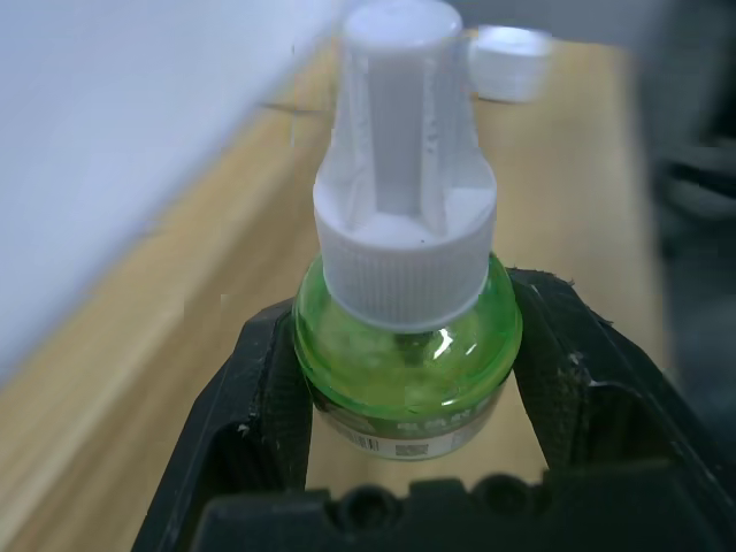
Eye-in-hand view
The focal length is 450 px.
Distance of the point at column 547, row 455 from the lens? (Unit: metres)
0.075 metres

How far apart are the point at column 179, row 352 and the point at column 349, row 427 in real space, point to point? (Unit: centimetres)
19.2 centimetres

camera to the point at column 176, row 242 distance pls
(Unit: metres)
0.298 metres

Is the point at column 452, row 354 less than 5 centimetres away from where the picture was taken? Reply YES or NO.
NO

